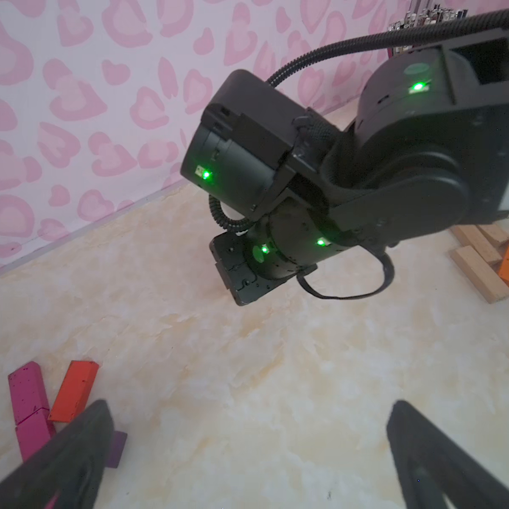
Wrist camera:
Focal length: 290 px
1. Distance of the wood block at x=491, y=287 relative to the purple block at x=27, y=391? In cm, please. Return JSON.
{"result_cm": 56.8}
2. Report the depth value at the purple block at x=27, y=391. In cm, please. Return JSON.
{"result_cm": 32.6}
